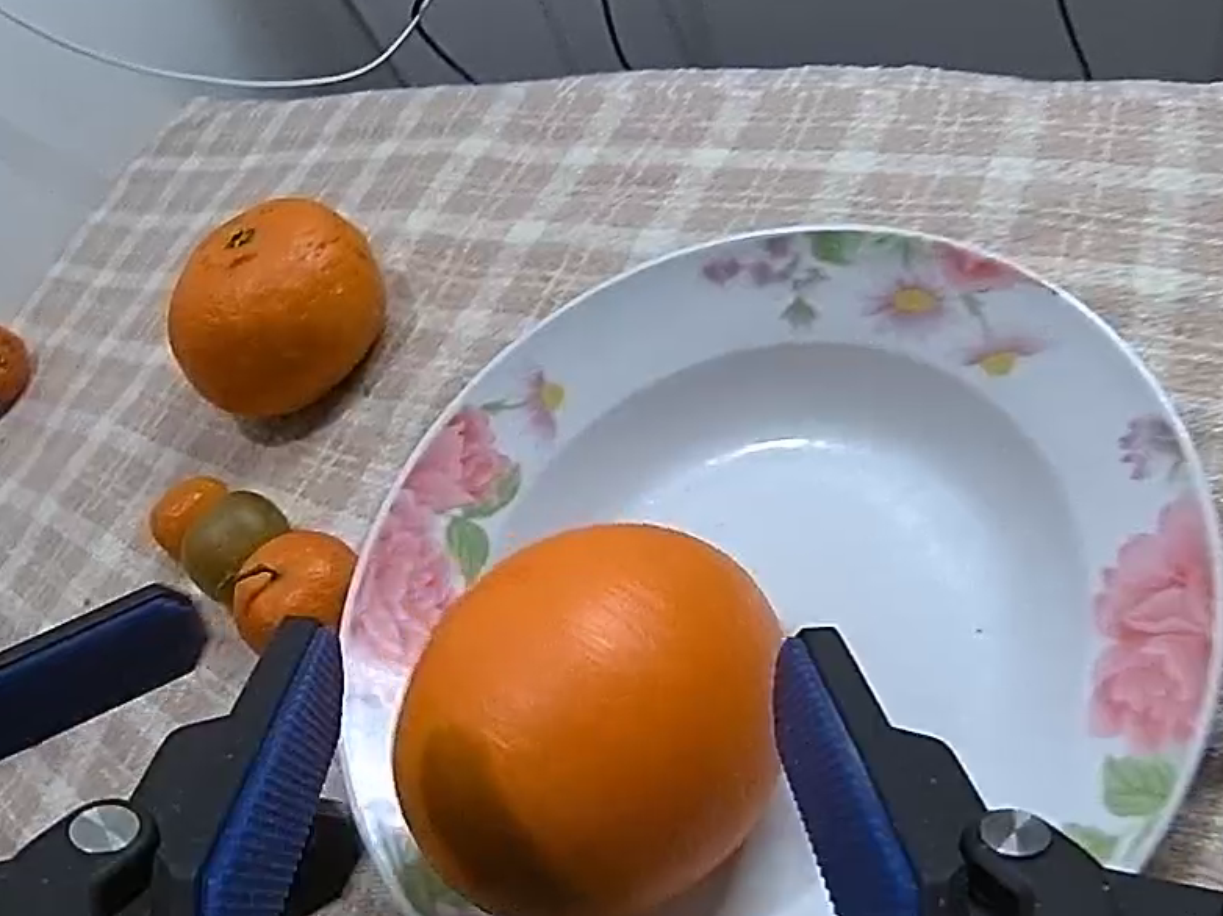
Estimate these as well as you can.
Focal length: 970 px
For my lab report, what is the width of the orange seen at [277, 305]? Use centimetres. about 7.1 centimetres
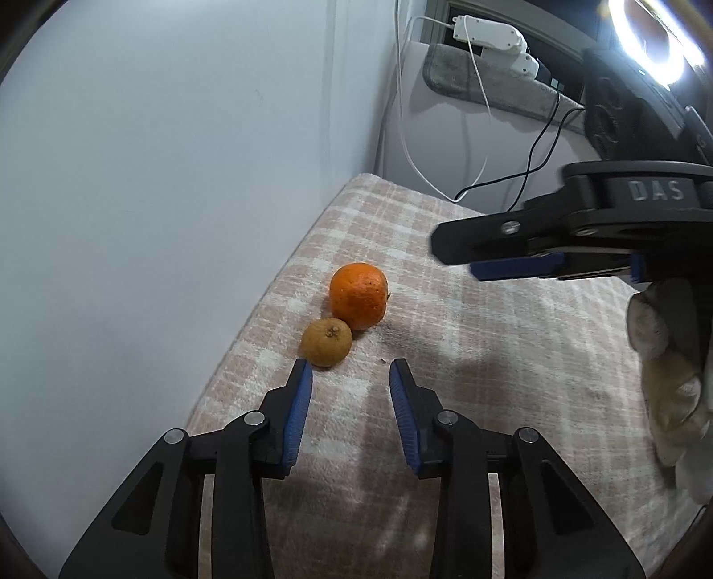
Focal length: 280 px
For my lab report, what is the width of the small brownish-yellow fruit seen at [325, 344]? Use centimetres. about 2.6 centimetres
